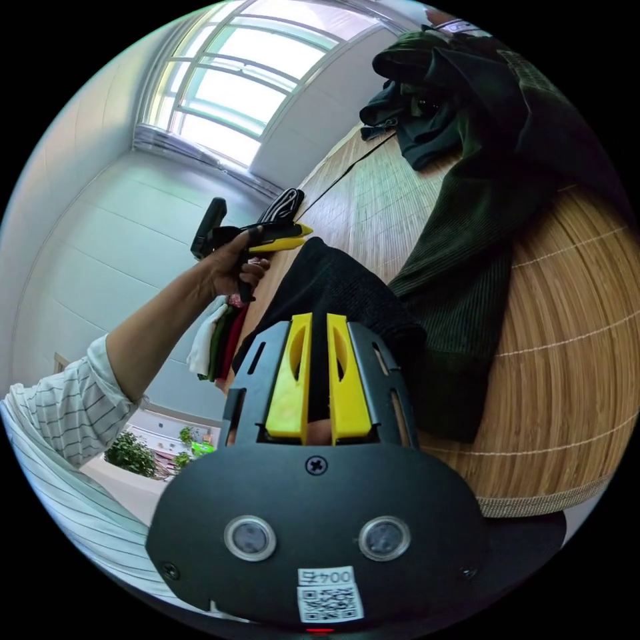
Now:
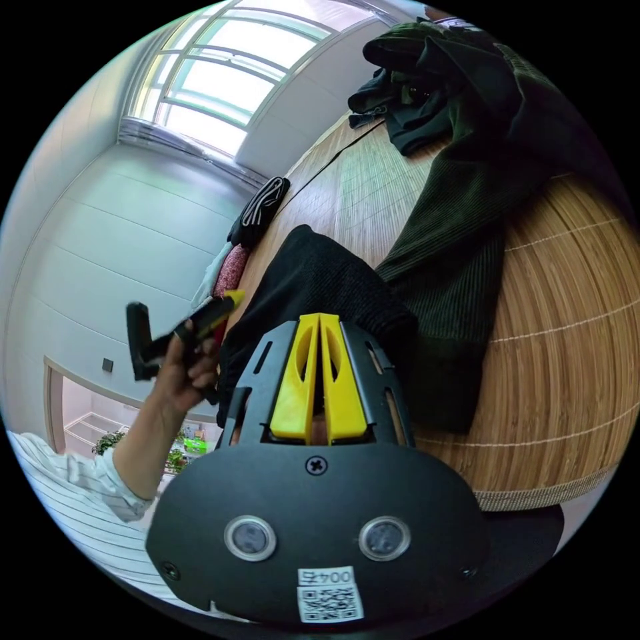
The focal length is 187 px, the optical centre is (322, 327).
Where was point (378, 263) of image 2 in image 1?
[391, 278]
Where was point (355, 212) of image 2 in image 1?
[369, 226]
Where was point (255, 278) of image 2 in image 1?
[270, 288]
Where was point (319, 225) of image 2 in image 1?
[333, 238]
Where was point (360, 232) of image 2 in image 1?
[373, 247]
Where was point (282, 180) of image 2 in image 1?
[296, 191]
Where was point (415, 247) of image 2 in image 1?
[426, 263]
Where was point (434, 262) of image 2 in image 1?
[444, 279]
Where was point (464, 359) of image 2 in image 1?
[470, 372]
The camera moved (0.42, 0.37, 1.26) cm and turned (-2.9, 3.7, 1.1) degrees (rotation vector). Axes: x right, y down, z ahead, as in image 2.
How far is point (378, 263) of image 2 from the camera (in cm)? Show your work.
Match in image 1: (391, 278)
Lens distortion: small
Corrected for the turn = (391, 278) rotated by (2.9, -3.7, -1.1) degrees = (377, 268)
Shift in y = 268 - 263 = 5 px, too small to triangulate
Estimated depth ~ 25.7 cm
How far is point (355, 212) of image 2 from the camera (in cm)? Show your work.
Match in image 1: (369, 226)
Lens distortion: too large to triangulate
Estimated depth ~ 34.3 cm
